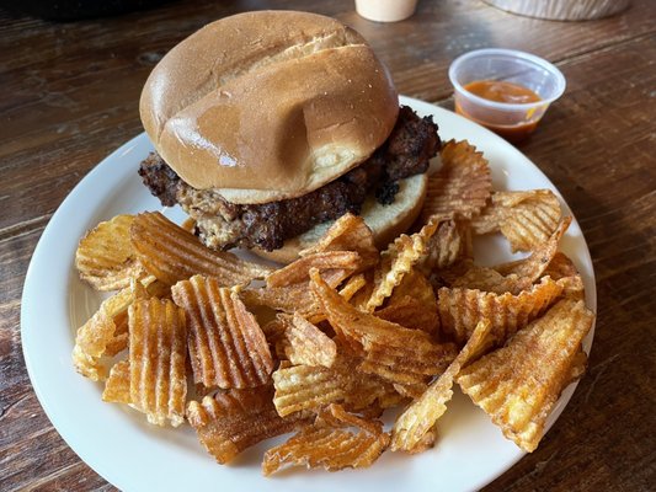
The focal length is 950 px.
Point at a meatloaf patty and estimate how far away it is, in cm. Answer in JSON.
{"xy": [307, 207], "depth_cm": 41.0}
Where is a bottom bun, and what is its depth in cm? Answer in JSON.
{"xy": [371, 215], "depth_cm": 42.4}
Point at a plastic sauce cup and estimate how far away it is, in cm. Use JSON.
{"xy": [508, 73], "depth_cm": 56.7}
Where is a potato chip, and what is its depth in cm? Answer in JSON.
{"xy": [529, 373], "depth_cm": 35.2}
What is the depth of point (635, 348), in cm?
41.4
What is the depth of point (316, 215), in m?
0.41
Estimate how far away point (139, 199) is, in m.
0.46
